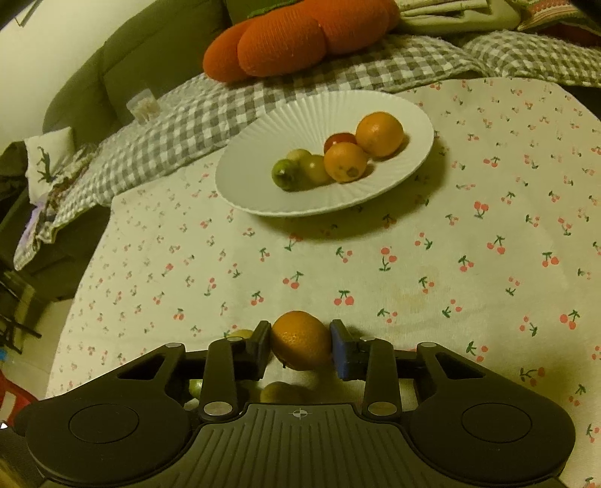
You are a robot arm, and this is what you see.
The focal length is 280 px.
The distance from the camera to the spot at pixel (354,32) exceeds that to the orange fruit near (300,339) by 160 millimetres.
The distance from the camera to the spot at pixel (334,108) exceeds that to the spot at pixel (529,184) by 118 millimetres.
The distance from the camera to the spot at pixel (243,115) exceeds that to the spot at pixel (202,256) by 97 millimetres.
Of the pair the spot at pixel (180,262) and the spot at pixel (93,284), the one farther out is the spot at pixel (93,284).
